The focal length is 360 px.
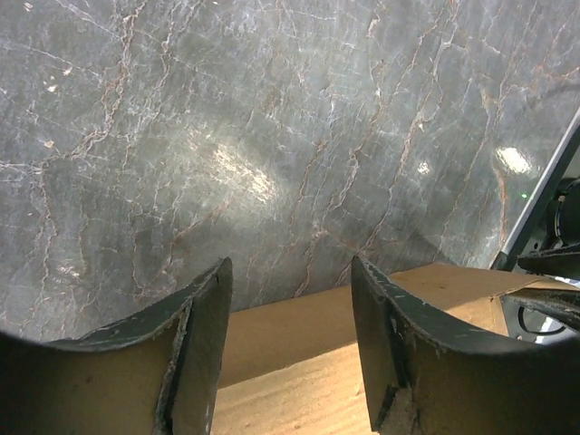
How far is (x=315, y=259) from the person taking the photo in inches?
9.52

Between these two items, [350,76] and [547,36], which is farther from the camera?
[547,36]

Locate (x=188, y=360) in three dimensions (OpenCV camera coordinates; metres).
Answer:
(-0.026, 0.035, 0.086)

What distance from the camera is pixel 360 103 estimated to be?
0.782 ft

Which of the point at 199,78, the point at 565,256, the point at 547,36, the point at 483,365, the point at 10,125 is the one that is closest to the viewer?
the point at 483,365

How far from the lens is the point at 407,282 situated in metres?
0.239

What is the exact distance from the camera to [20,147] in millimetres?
162

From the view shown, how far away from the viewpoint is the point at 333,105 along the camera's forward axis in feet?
0.754

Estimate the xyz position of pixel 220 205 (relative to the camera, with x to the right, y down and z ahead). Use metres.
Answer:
(-0.044, -0.008, 0.208)

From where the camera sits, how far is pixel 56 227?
0.174 m

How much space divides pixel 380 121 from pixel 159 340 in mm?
218

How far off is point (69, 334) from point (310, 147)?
17.1 cm

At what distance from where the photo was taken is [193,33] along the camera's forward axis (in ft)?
0.614

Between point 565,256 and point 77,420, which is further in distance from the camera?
point 565,256

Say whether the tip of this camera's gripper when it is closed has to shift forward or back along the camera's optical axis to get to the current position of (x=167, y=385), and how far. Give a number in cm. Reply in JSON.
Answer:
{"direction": "back", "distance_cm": 7.7}

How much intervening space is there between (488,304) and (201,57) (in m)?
0.203

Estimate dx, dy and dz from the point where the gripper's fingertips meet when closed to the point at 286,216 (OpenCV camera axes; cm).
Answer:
(-0.3, -2.1, 7.8)

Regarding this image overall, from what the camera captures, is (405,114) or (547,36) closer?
(405,114)

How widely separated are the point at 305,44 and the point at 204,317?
7.06 inches

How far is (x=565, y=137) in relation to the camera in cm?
34.6

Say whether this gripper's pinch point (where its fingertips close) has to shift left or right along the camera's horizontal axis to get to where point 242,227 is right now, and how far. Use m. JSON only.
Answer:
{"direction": "left", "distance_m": 0.030}

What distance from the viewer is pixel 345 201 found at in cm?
24.5

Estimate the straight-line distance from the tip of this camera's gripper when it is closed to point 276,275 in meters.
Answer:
0.084

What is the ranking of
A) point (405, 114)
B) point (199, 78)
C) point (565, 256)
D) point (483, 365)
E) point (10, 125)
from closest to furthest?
1. point (483, 365)
2. point (10, 125)
3. point (199, 78)
4. point (565, 256)
5. point (405, 114)

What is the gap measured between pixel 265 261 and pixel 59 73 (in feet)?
0.476

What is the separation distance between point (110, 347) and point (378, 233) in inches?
8.90

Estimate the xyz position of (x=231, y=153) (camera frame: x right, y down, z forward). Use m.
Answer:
(-0.037, -0.037, 0.206)
